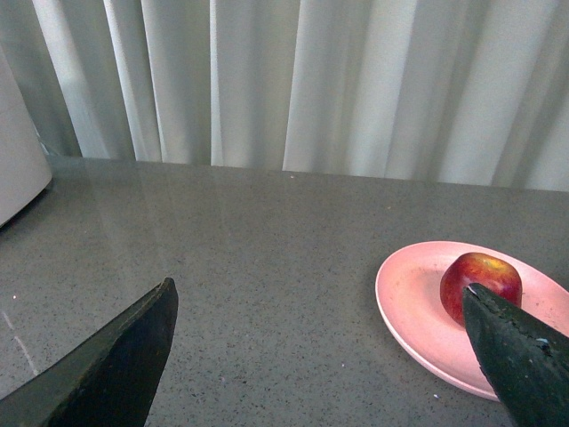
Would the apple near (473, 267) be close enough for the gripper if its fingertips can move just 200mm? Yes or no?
No.

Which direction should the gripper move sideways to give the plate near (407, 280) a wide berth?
Left.

